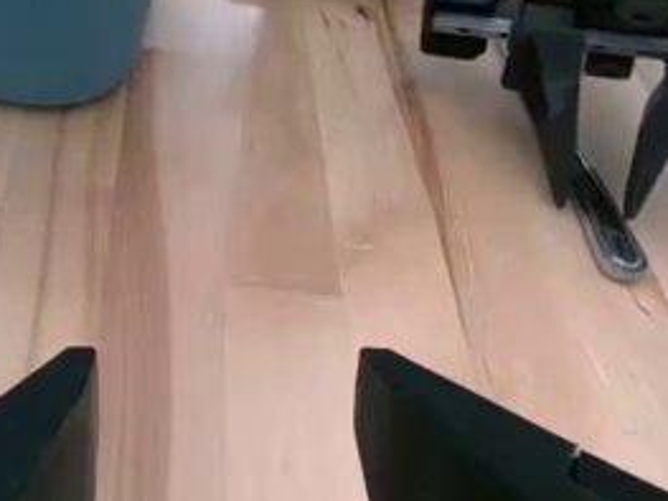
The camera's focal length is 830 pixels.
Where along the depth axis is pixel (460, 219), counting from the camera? 0.371 meters
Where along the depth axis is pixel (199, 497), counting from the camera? 0.252 meters
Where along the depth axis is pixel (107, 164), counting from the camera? 0.340 meters
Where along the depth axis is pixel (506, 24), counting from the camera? 0.407 meters
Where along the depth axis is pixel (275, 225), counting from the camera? 0.340 meters
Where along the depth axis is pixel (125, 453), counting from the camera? 0.254 meters
